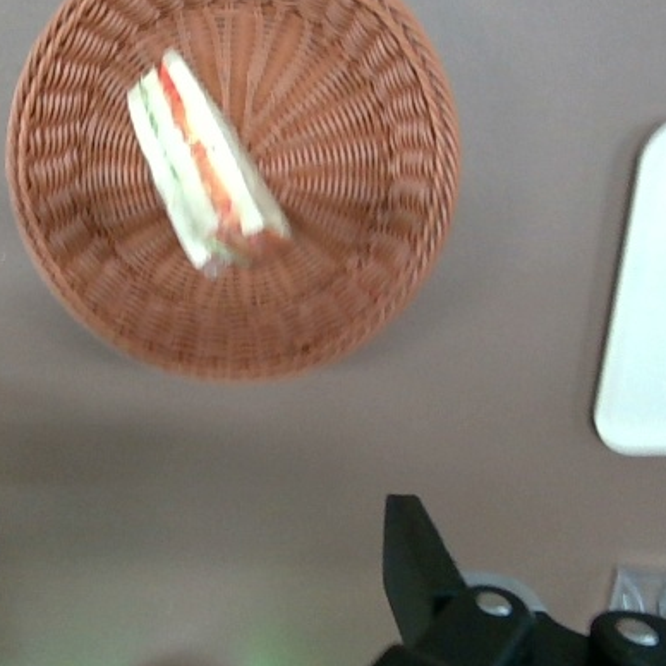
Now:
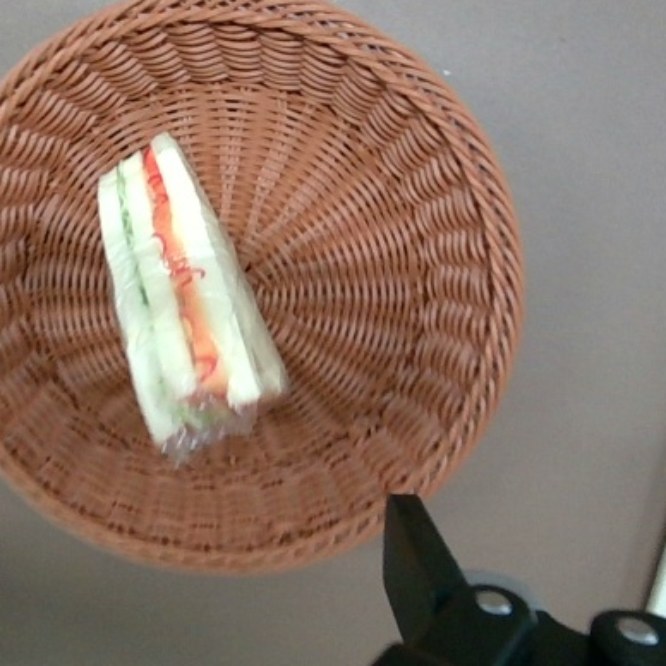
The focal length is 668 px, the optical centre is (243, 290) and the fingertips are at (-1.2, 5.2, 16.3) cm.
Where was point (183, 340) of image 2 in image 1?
[206, 195]
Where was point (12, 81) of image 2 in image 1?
[53, 26]
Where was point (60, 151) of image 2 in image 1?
[94, 76]
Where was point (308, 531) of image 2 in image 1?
[320, 341]
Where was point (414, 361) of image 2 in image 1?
[388, 204]
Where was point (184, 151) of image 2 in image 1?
[188, 63]
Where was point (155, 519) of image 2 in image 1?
[205, 350]
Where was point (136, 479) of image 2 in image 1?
[187, 326]
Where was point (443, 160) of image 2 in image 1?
[386, 40]
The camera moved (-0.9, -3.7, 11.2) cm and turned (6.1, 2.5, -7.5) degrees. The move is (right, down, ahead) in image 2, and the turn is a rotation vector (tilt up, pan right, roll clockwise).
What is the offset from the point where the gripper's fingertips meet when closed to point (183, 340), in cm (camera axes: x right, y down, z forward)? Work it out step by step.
In image 1: (206, 195)
Lens distortion: small
With the camera's turn undone = (206, 195) rotated by (-6.1, -2.5, 7.5) degrees = (185, 261)
Shift in y = 261 − 340 = -79 px
Pixels from centre = 261 − 290 = -29 px
Depth = (focal length × move down − pixels from centre × move ahead) / shift = (668 × (-3.7) − (-29) × 11.2) / (-79) = (-2471.6 − (-324.8)) / (-79) = -2146.8 / (-79) = 27.2 cm
Right of the camera = (x − centre x) × depth / focal length = (183 − 243) × 27.2 / 668 = -2.4 cm
Down from the camera = (y − centre y) × depth / focal length = (340 − 290) × 27.2 / 668 = 2.0 cm
Offset = (right, down, depth) − fingertips = (-2.4, 2.0, 27.2) − (-1.2, 5.2, 16.3) = (-1.2, -3.2, 10.9) cm
Between the fingers? no
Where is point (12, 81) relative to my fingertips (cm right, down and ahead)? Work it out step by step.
In image 1: (53, 26)
Lens distortion: small
With the camera's turn undone = (53, 26) rotated by (-6.1, -2.5, 7.5) degrees = (60, 79)
Shift in x = 60 − 12 = 48 px
Pixels from centre = 60 − 243 = -183 px
Depth = (focal length × move right − pixels from centre × move ahead) / shift = (668 × (-0.9) − (-183) × 11.2) / 48 = (-601.2 − (-2049.6)) / 48 = 1448.4 / 48 = 30.2 cm
Right of the camera = (x − centre x) × depth / focal length = (12 − 243) × 30.2 / 668 = -10.4 cm
Down from the camera = (y − centre y) × depth / focal length = (81 − 290) × 30.2 / 668 = -9.4 cm
Offset = (right, down, depth) − fingertips = (-10.4, -9.4, 30.2) − (-1.2, 5.2, 16.3) = (-9.2, -14.6, 13.9) cm
Between the fingers? no
